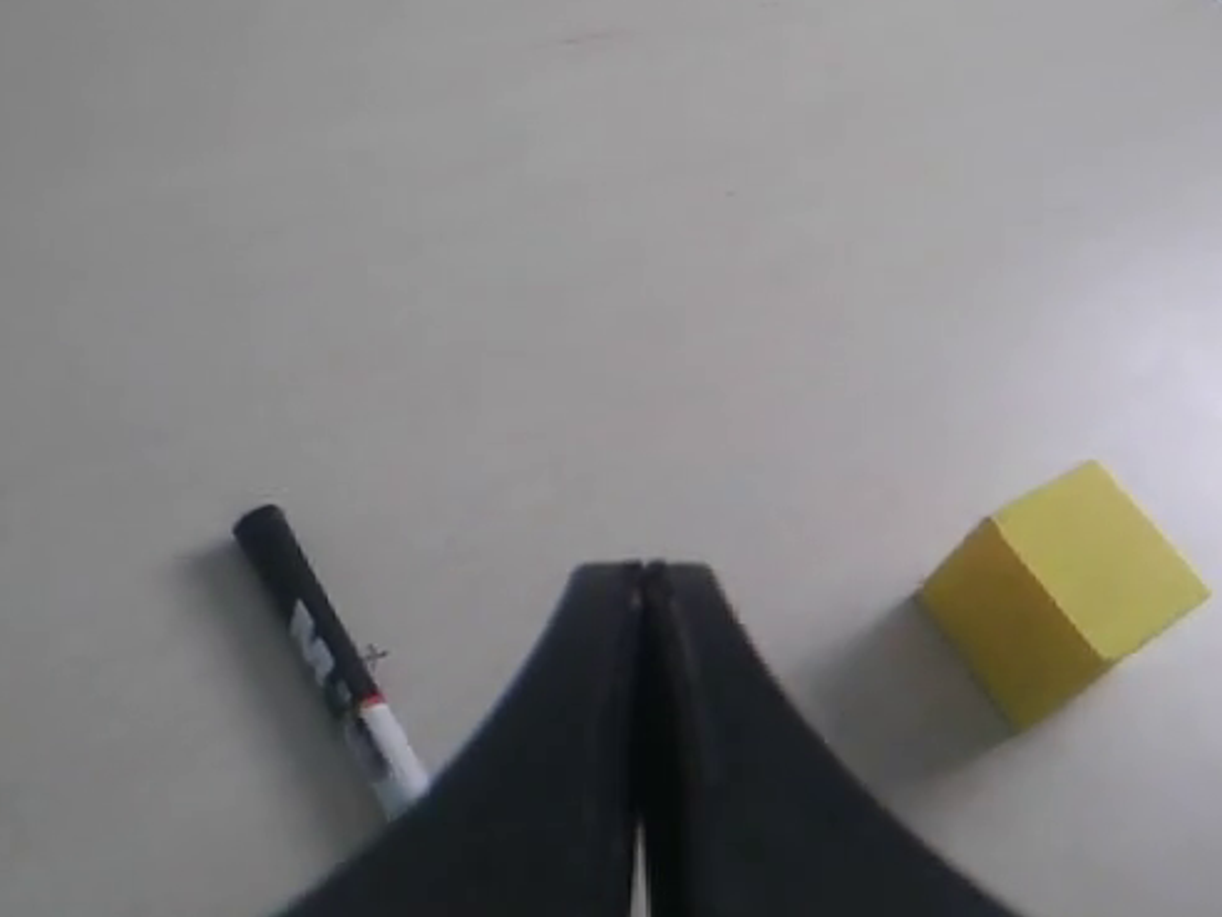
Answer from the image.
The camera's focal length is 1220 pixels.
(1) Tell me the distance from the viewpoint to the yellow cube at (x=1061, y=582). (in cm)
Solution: 39.6
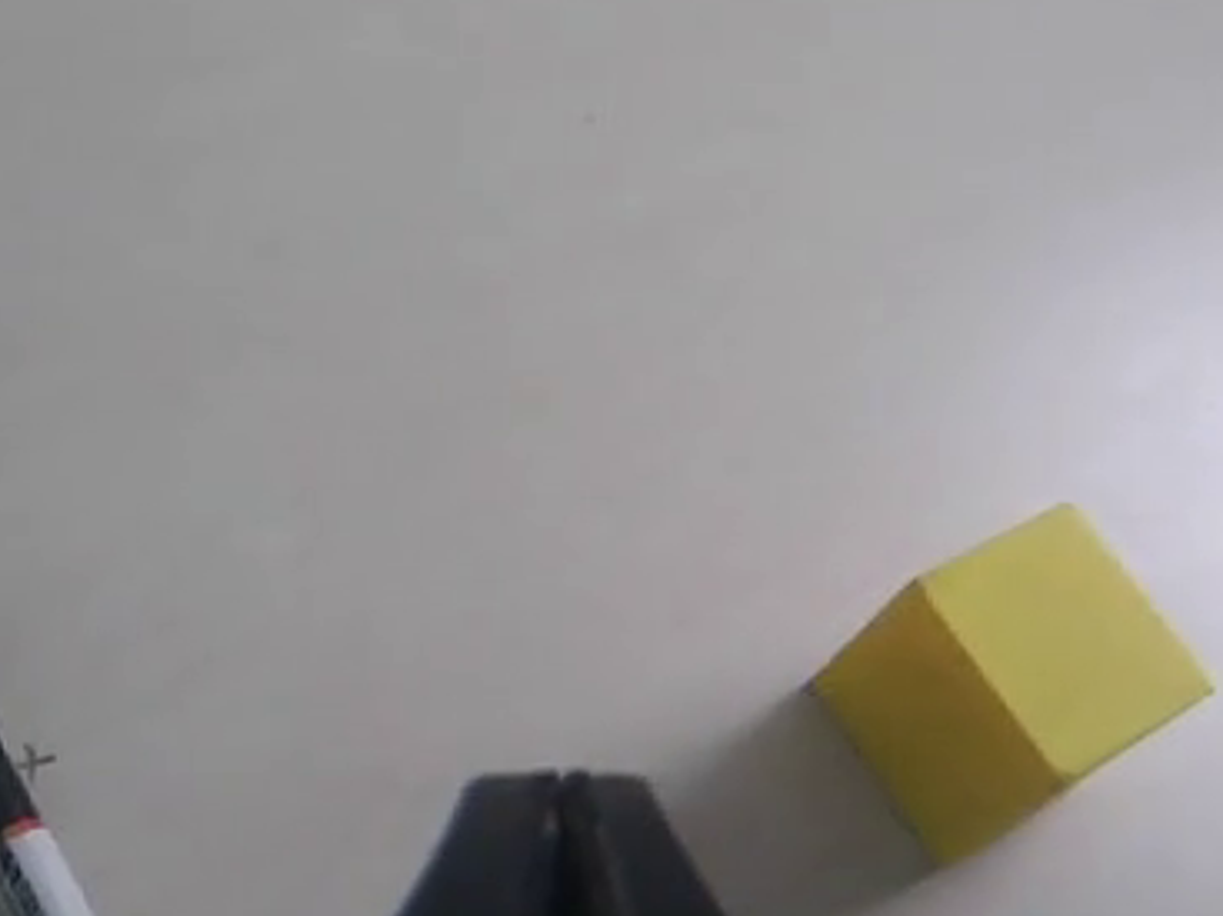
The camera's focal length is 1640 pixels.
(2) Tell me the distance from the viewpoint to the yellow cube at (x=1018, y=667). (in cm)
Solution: 38.4
